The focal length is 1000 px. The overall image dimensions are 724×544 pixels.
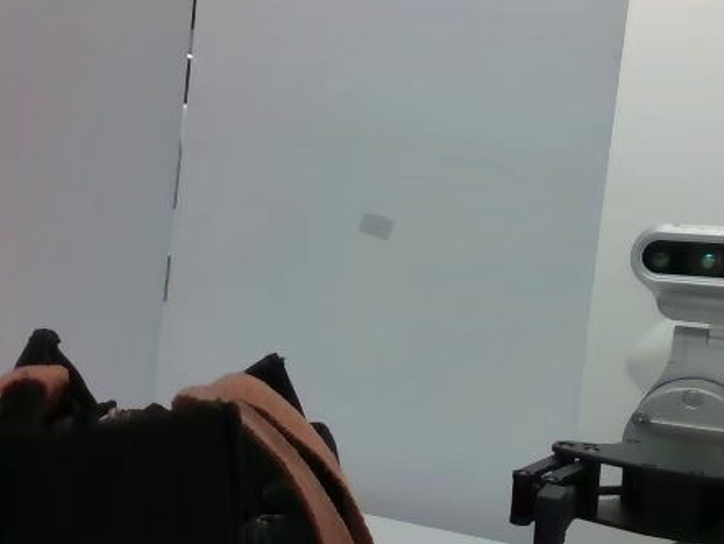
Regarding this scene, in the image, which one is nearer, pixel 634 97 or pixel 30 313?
pixel 30 313

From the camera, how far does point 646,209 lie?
2.362 meters

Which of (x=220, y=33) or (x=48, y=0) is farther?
(x=220, y=33)

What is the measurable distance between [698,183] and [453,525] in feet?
5.337

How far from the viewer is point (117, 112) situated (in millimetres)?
882

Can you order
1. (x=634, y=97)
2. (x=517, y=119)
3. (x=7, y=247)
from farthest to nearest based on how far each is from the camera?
(x=634, y=97)
(x=517, y=119)
(x=7, y=247)

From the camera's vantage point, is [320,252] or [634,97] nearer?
[320,252]

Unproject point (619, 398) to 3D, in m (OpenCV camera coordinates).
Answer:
(0.625, 0.308, 2.427)

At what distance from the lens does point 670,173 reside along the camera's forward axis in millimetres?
2346

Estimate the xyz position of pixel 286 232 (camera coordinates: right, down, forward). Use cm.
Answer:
(-7.3, -3.8, 97.0)

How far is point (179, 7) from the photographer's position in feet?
3.176

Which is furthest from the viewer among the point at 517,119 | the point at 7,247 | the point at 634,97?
the point at 634,97

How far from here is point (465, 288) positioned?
932 millimetres

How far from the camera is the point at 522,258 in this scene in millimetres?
921

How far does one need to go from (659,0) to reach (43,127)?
1866 millimetres

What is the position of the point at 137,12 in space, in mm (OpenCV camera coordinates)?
(-199, -230, 898)

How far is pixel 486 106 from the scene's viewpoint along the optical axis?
929mm

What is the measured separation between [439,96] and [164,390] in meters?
0.396

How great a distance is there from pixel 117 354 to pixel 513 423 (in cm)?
37.3

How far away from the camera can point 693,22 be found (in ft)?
7.578

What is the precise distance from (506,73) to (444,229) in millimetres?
153

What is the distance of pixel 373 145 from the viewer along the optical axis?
0.951 meters

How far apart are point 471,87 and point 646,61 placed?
5.057 feet
